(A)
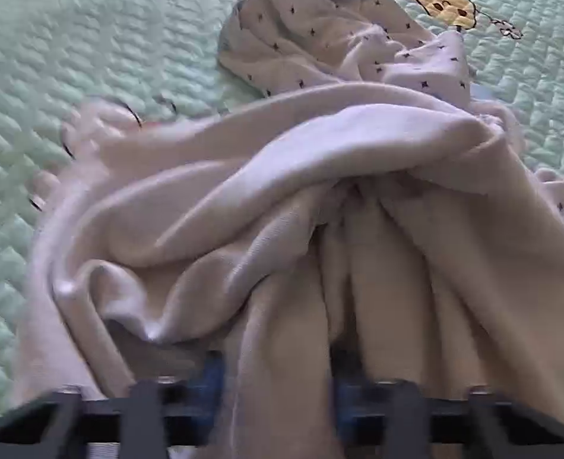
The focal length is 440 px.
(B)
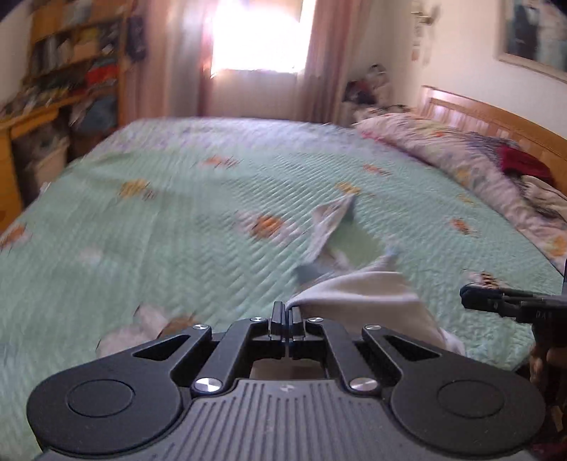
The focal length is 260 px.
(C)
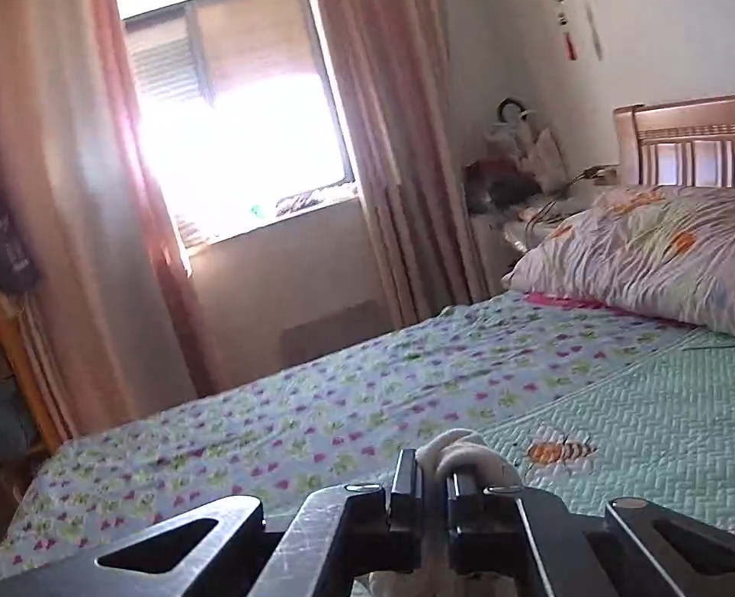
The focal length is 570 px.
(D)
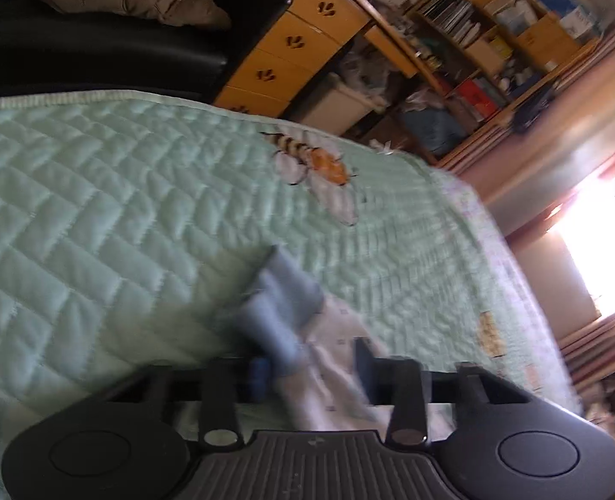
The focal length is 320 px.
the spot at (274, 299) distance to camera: 0.155 m
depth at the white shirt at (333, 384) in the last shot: 0.161 m
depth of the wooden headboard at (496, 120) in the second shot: 1.162 m
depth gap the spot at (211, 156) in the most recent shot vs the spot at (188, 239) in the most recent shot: 0.047 m
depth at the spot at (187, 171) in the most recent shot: 0.170 m
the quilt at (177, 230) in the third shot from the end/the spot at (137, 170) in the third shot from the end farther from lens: the spot at (137, 170) in the third shot from the end
